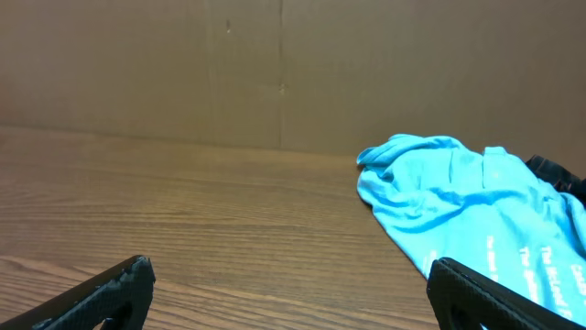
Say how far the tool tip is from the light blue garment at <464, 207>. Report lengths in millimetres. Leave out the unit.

369

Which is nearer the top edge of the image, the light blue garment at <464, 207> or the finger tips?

the light blue garment at <464, 207>

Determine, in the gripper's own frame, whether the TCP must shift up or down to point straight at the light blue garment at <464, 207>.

down

